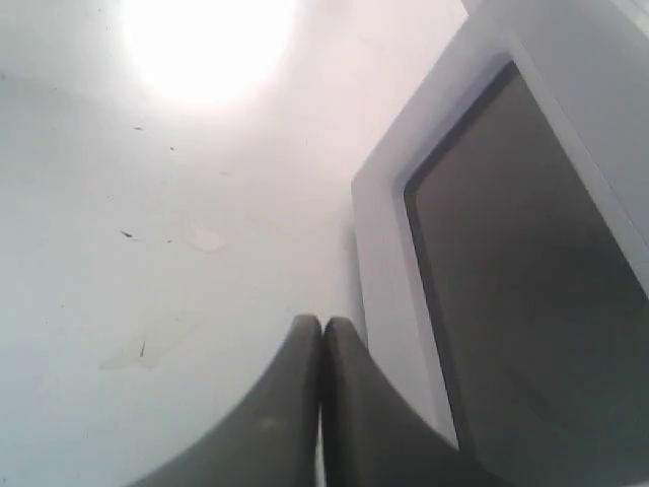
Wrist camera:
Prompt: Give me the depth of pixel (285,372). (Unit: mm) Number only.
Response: 89

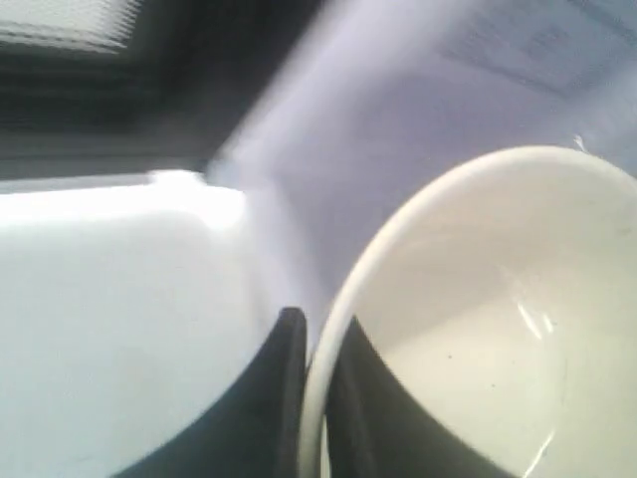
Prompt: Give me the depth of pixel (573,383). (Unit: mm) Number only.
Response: 160

